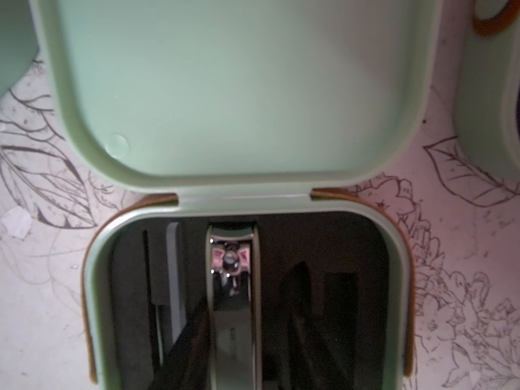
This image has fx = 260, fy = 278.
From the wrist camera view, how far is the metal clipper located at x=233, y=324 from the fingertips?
about 1.0 cm
